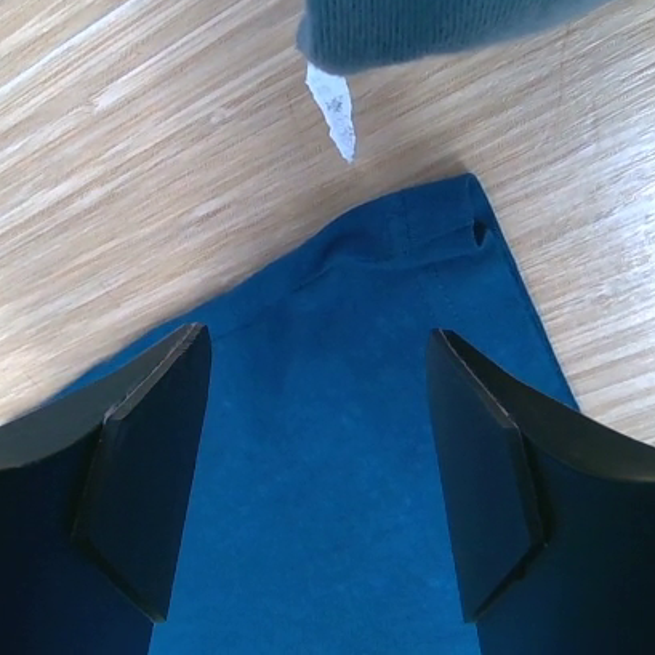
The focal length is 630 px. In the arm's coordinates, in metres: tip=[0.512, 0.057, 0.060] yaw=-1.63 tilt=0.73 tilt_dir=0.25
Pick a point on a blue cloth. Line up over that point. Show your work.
Blue cloth: at (317, 551)
Spot straight below the gripper: (350, 307)
Error right in the image ≈ -0.011 m
Error up in the image ≈ -0.087 m
Image right, in the arm's axes = (cos(yaw), sin(yaw)) = (cos(-1.63), sin(-1.63)) = (-0.059, -0.998)
Image up, in the arm's axes = (-sin(yaw), cos(yaw)) = (0.998, -0.059)
Move = error right · image right + error up · image up = -0.011 · (-0.059, -0.998) + (-0.087) · (0.998, -0.059) = (-0.086, 0.016) m
Target = tip + move = (0.512, 0.057) + (-0.086, 0.016) = (0.426, 0.073) m
Distance to move = √((-0.086)² + 0.016²) = 0.087 m
Lined up already (within 0.02 m)? 0.087 ≥ 0.02, so no
